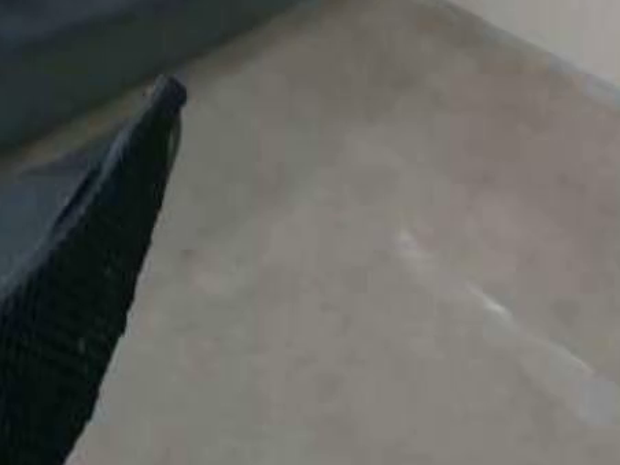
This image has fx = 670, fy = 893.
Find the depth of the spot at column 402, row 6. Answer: approximately 1.074m
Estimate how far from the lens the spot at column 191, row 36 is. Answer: approximately 0.943m
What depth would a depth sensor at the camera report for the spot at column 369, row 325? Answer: approximately 0.648m
